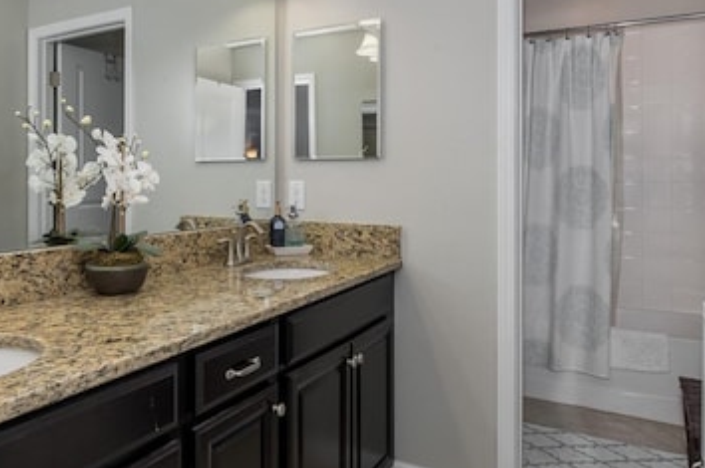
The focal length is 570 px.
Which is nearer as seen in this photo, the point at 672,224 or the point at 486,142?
the point at 486,142

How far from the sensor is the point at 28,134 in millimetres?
1378

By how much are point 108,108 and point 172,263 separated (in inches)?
22.7

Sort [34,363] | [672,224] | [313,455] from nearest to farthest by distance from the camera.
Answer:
[34,363]
[313,455]
[672,224]

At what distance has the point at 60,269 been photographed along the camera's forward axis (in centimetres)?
148

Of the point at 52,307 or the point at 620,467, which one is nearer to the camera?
the point at 52,307

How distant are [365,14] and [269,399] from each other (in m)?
1.55

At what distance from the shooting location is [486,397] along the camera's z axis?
224 cm

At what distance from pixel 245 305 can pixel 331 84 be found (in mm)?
1243

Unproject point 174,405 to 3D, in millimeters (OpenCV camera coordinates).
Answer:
(-364, 341, 1150)

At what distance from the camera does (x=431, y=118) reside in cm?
221

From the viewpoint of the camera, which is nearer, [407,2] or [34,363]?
[34,363]

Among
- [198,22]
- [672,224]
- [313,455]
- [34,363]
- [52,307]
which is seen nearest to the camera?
[34,363]

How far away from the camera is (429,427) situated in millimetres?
2334

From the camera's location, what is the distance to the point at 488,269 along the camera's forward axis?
218 cm

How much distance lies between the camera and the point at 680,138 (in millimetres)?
3246

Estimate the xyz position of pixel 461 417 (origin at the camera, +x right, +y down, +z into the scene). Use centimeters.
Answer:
(38, 67, 228)

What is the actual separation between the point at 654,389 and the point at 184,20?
117 inches

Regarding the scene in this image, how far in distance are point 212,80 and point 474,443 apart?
5.59 feet

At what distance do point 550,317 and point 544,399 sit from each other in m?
0.47

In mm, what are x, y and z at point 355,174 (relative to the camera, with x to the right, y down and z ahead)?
(0, -253, 2367)

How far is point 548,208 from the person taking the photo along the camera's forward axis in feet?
11.0

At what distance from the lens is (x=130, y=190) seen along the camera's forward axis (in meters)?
1.54
